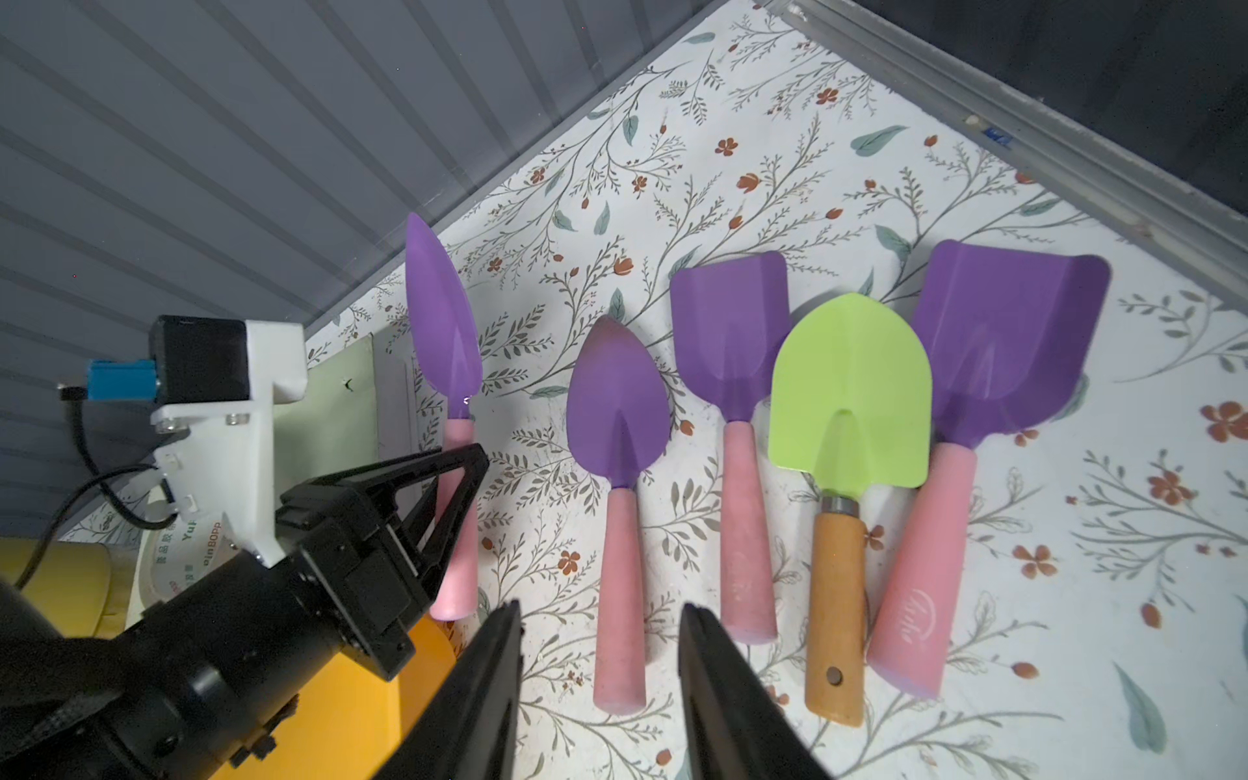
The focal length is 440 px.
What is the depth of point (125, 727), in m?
0.131
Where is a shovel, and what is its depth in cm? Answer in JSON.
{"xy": [851, 388], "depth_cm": 23.7}
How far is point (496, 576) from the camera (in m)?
0.292
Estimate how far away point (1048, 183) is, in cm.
24.5
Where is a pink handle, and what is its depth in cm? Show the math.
Pixel: (907, 651)
Edges: (900, 689), (949, 443)
Size in the image = sqrt((949 - 900)^2 + (689 - 443)^2) = 251 px
Actual size: about 10.4 cm
Depth = focal length * actual size / size in the image = 440 * 10.4 / 251 = 18.2 cm
